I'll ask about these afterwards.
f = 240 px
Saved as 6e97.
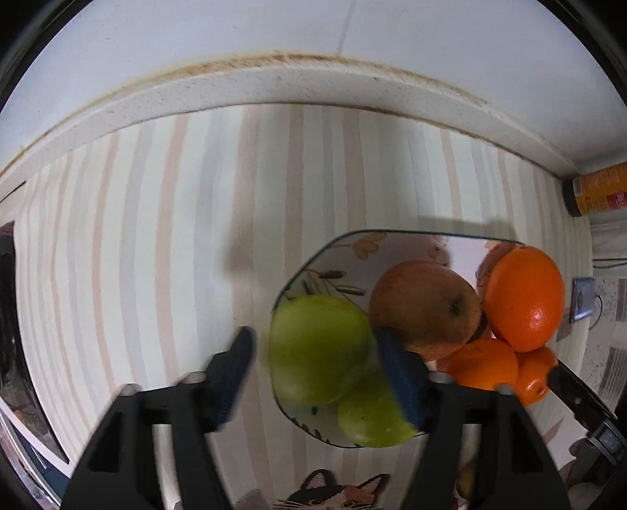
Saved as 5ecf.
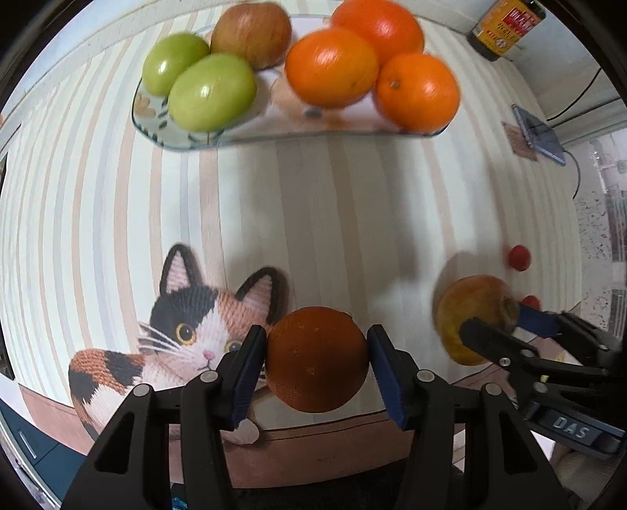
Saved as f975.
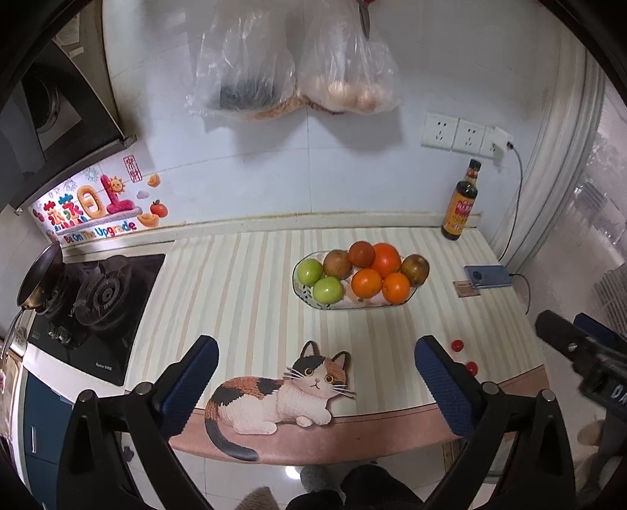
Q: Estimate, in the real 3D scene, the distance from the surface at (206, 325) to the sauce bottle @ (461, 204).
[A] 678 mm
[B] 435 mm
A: A
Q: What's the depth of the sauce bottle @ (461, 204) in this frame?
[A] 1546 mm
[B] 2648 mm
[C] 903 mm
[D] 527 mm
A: D
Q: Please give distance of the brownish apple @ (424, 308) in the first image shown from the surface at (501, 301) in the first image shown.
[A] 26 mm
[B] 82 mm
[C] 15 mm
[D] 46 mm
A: B
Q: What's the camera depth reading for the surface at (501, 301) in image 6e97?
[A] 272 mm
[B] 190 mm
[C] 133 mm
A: C
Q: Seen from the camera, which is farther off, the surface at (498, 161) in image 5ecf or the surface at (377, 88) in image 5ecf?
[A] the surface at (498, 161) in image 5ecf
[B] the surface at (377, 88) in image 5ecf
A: A
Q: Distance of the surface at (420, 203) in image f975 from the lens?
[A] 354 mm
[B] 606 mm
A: B
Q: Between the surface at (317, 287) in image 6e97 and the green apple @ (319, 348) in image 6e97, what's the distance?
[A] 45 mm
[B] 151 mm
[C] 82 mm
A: A
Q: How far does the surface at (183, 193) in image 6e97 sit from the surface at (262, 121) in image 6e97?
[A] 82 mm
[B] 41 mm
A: A
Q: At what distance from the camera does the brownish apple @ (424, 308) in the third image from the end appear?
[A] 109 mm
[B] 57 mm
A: A
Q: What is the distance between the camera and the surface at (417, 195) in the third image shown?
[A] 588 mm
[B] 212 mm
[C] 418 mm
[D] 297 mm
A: A
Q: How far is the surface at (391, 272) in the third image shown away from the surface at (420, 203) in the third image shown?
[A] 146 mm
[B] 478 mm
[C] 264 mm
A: C
